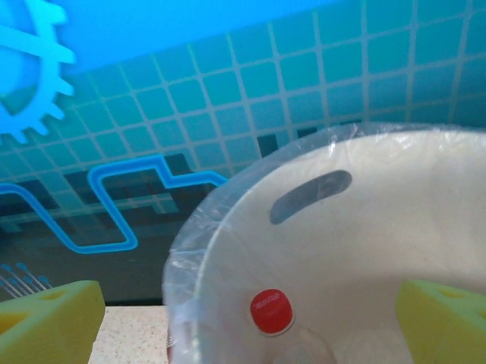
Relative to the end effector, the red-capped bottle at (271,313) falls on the right.
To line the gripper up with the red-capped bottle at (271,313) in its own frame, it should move 1.8 cm right and 10.4 cm down.
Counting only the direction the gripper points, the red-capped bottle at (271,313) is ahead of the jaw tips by 8.1 cm.
